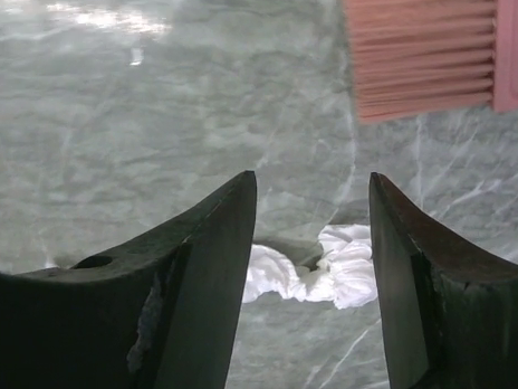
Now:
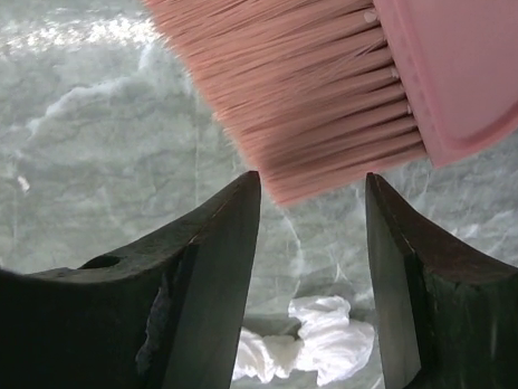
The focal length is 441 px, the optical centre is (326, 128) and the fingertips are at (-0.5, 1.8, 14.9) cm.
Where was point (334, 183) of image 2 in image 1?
[409, 109]
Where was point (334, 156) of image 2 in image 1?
[421, 83]
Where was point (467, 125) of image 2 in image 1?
out of view
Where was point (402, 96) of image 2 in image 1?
[490, 44]
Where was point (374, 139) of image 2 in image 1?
[456, 75]
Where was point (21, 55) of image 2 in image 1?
out of view
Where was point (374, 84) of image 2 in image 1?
[474, 28]
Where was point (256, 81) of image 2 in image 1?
[391, 1]
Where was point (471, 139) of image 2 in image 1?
out of view
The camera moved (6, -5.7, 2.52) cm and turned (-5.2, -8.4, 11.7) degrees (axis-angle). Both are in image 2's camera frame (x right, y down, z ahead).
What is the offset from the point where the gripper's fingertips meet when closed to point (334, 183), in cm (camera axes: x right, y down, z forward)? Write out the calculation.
Match in image 1: (409, 109)
Lens distortion: small
Corrected for the turn = (409, 109) rotated by (5.2, 8.4, -11.7) degrees = (469, 43)
Shift in y = 43 - 183 = -140 px
Pixels from centre = 43 - 128 = -85 px
Depth = (focal length × move down - pixels from centre × move ahead) / shift = (441 × (-5.7) - (-85) × 2.52) / (-140) = (-2513.7 - (-214.2)) / (-140) = -2299.5 / (-140) = 16.4 cm
Right of the camera = (x - centre x) × depth / focal length = (334 - 326) × 16.4 / 441 = 0.3 cm
Down from the camera = (y - centre y) × depth / focal length = (183 - 128) × 16.4 / 441 = 2.0 cm
From the fingertips = (right, down, depth) - fingertips = (0.3, 2.0, 16.4) - (-0.5, 1.8, 14.9) = (0.8, 0.2, 1.5) cm
Between the fingers? maybe
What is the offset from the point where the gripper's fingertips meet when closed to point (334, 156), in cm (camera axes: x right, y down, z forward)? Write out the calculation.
Match in image 1: (421, 83)
Lens distortion: small
Corrected for the turn = (421, 83) rotated by (5.2, 8.4, -11.7) degrees = (477, 13)
Shift in x = 477 - 334 = 143 px
Pixels from centre = 477 - 326 = 151 px
Depth = (focal length × move right - pixels from centre × move ahead) / shift = (441 × 6 - 151 × 2.52) / 143 = (2646 - 380.52) / 143 = 2265.48 / 143 = 15.8 cm
Right of the camera = (x - centre x) × depth / focal length = (334 - 326) × 15.8 / 441 = 0.3 cm
Down from the camera = (y - centre y) × depth / focal length = (156 - 128) × 15.8 / 441 = 1.0 cm
From the fingertips = (right, down, depth) - fingertips = (0.3, 1.0, 15.8) - (-0.5, 1.8, 14.9) = (0.8, -0.8, 0.9) cm
Between the fingers? maybe
